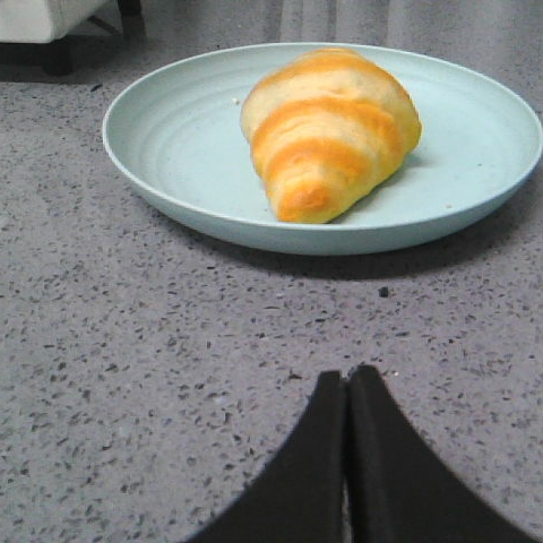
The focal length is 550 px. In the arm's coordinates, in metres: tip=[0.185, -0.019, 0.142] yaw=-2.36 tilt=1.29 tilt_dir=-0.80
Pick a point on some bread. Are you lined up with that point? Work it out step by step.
Bread: pixel (329, 123)
Going straight down, the gripper lands at: (356, 505)
Gap right in the picture ≈ -0.007 m
Gap up in the picture ≈ 0.142 m
Picture right, in the arm's axes = (cos(yaw), sin(yaw)) = (cos(-2.36), sin(-2.36)) = (-0.710, -0.704)
Picture up, in the arm's axes = (-sin(yaw), cos(yaw)) = (0.704, -0.710)
Move = gap right × picture right + gap up × picture up = -0.007 × (-0.710, -0.704) + 0.142 × (0.704, -0.710) = (0.105, -0.096) m
Goal = tip + move = (0.185, -0.019) + (0.105, -0.096) = (0.290, -0.115) m
Length of the move = √(0.105² + (-0.096)²) = 0.142 m
Lined up (within 0.02 m)? 0.142 ≥ 0.02, so no
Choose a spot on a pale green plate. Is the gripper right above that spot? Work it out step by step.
Pale green plate: pixel (171, 129)
Going straight down, the gripper lands at: (356, 505)
Gap right in the picture ≈ -0.089 m
Gap up in the picture ≈ 0.196 m
Picture right, in the arm's axes = (cos(yaw), sin(yaw)) = (cos(-2.36), sin(-2.36)) = (-0.710, -0.704)
Picture up, in the arm's axes = (-sin(yaw), cos(yaw)) = (0.704, -0.710)
Move = gap right × picture right + gap up × picture up = -0.089 × (-0.710, -0.704) + 0.196 × (0.704, -0.710) = (0.201, -0.077) m
Goal = tip + move = (0.185, -0.019) + (0.201, -0.077) = (0.386, -0.096) m
Length of the move = √(0.201² + (-0.077)²) = 0.215 m
Lined up (within 0.02 m)? 0.215 ≥ 0.02, so no
